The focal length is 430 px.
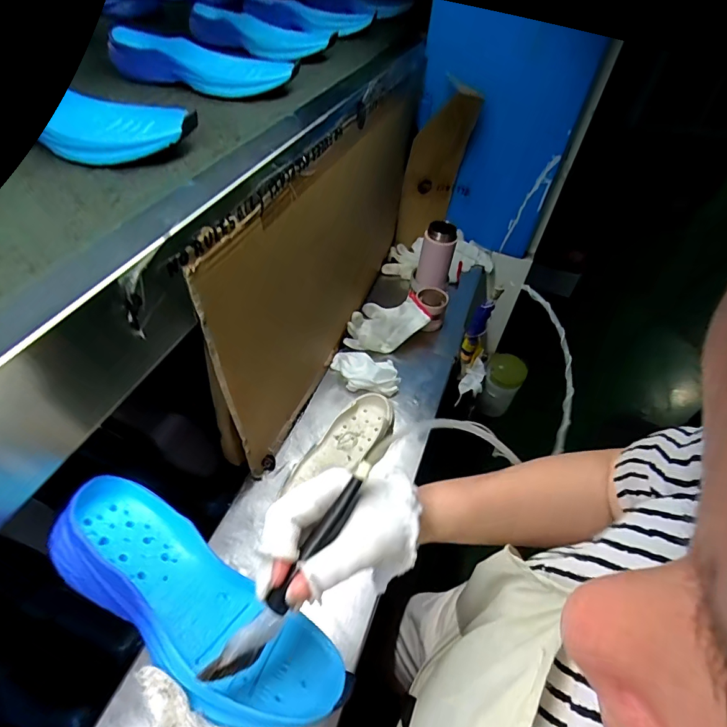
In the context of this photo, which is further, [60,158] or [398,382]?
[398,382]

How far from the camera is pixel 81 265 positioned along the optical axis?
11.67 inches

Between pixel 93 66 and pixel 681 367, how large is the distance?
2.662m

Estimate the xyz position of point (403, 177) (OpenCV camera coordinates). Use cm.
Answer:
(8.8, -40.9, 95.3)

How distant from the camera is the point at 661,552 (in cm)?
21.8

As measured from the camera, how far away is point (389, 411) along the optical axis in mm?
697

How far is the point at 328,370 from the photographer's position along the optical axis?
0.817m

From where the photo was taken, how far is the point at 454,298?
39.80 inches

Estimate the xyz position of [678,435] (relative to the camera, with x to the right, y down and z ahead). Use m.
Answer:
(0.218, 0.050, 0.300)

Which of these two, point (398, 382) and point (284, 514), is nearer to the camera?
point (284, 514)

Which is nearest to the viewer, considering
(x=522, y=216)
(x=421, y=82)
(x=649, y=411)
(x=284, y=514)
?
(x=284, y=514)

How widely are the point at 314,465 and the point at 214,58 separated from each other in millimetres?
585

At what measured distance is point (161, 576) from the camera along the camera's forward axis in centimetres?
32.8

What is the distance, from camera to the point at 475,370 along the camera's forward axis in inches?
35.52

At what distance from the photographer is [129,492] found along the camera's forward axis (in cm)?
36.0

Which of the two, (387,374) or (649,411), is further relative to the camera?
(649,411)

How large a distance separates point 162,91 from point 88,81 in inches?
4.88

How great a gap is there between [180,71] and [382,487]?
22.43 inches

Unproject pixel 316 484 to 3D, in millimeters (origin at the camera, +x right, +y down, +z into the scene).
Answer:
(-34, 88, 315)

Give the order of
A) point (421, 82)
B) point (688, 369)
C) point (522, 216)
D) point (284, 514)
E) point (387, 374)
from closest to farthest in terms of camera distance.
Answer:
point (284, 514)
point (387, 374)
point (421, 82)
point (522, 216)
point (688, 369)

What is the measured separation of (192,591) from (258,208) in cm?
34.3

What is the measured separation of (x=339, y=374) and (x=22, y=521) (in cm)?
50.0

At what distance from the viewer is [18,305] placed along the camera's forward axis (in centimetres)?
26.8
